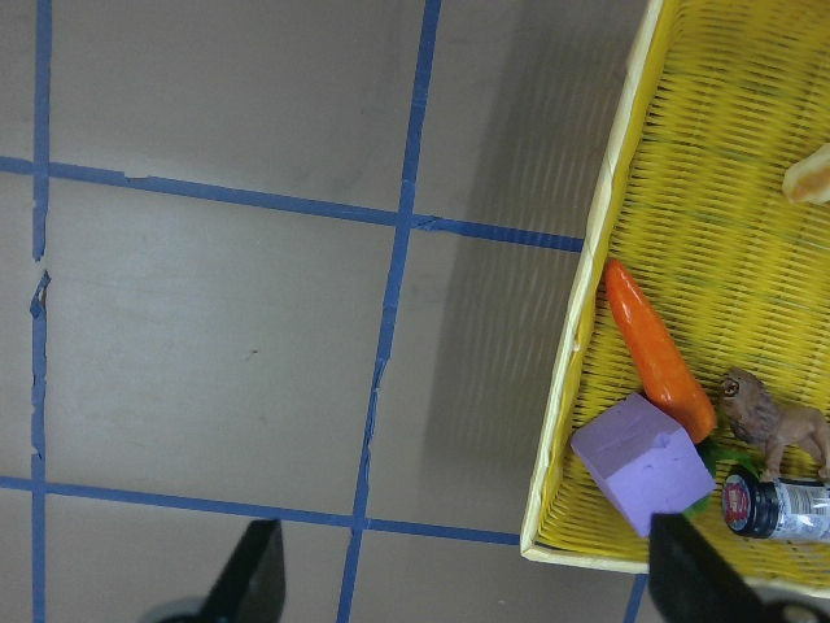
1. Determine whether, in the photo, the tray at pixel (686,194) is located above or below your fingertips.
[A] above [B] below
A
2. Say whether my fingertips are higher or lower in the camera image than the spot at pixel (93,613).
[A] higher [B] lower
A
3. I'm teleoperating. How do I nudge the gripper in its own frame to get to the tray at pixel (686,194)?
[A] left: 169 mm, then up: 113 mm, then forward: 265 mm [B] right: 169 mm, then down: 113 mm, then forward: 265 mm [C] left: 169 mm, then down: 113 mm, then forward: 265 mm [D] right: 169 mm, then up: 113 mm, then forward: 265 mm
D
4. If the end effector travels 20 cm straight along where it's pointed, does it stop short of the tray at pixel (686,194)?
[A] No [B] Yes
B
